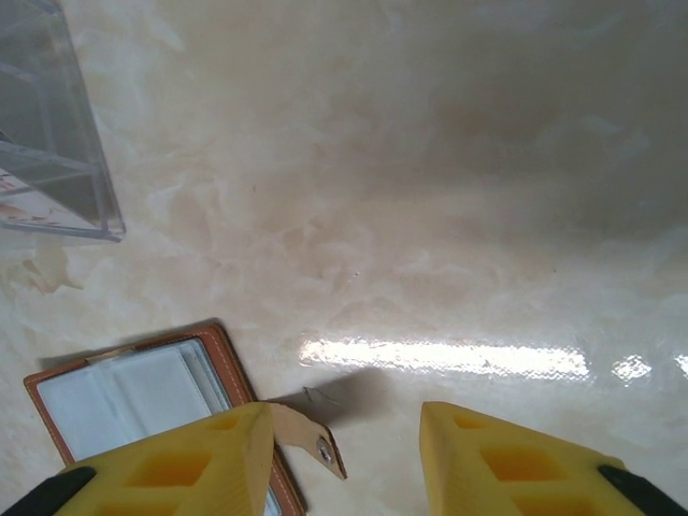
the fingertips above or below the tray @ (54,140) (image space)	below
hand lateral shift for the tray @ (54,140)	11.6 cm left
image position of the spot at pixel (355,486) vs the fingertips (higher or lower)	lower
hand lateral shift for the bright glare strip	3.3 cm right
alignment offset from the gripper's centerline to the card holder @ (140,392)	10.0 cm left; 7.4 cm down
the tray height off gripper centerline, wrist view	4.4 cm up
